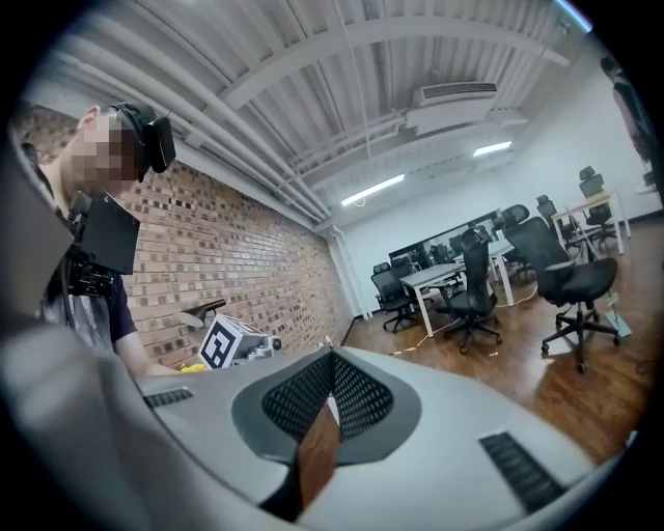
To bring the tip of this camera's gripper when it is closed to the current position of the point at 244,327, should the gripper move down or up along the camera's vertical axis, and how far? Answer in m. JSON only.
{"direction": "down", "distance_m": 0.035}

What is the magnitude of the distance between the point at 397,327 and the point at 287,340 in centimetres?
199.2

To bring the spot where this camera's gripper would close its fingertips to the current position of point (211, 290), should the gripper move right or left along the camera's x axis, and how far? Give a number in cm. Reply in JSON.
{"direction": "left", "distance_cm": 78.3}

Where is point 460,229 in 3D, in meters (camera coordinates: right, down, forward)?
(3.277, -0.864, 3.229)

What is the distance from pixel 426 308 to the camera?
276.5 cm

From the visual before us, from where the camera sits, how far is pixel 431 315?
2.362m

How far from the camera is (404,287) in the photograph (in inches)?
112.22

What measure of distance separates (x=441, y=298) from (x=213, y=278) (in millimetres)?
3815

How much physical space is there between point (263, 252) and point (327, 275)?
1847mm

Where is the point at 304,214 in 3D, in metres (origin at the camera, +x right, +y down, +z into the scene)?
(-0.553, -1.063, 3.223)

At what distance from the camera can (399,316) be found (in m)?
2.605

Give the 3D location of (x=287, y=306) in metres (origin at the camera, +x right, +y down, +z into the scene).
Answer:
(-0.461, 0.464, 1.631)

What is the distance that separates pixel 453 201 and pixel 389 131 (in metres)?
2.849

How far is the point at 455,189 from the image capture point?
3182 mm

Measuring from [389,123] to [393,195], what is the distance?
1.776 metres

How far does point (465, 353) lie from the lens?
1104mm

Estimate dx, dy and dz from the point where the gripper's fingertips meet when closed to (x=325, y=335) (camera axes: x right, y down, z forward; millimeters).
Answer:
(-68, 986, 2034)

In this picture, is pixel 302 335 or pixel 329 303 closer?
pixel 302 335

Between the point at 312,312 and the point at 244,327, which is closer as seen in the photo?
the point at 244,327

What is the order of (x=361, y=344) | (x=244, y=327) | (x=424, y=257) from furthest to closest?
1. (x=424, y=257)
2. (x=361, y=344)
3. (x=244, y=327)

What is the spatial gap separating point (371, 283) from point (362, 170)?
2.526 metres

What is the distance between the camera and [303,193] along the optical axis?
2.288 metres

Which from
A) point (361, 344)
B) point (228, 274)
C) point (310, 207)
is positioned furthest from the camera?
point (310, 207)

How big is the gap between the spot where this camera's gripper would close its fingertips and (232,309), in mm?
1161

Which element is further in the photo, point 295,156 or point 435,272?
point 435,272

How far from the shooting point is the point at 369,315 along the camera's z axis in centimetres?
363.8

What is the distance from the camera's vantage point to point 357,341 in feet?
8.375
